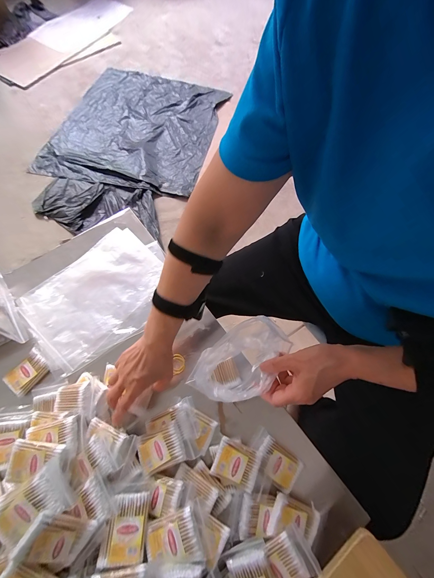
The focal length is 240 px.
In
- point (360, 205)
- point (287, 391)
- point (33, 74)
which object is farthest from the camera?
point (33, 74)

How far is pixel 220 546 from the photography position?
0.335 metres

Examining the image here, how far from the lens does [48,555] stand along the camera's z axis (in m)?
0.295

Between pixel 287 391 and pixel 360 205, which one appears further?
pixel 287 391

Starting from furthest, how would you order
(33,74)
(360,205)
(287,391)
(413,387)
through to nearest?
(33,74) → (287,391) → (413,387) → (360,205)

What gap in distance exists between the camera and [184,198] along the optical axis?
45.31 inches

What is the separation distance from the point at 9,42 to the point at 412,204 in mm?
2557

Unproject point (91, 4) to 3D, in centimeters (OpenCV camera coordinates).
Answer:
(-81.7, -186.0, 157.3)

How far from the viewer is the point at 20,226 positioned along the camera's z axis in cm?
110.3

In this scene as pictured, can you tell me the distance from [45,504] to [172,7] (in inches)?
93.71

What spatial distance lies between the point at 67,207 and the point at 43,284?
0.772m

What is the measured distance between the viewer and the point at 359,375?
0.277 metres

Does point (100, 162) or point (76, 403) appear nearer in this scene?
point (76, 403)

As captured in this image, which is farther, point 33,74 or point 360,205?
point 33,74

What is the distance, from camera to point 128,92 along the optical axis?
1.356 metres

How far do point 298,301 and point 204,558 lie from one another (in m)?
0.430

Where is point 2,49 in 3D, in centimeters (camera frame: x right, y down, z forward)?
(-137.3, -153.6, 154.5)

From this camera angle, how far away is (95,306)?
0.507 meters

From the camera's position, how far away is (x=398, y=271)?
0.238 meters

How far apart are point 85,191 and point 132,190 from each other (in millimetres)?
224

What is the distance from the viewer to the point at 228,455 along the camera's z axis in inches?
15.46

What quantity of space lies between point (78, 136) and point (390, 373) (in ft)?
5.316

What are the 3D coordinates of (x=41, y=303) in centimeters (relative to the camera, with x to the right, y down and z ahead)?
(-36.1, 3.0, 49.4)
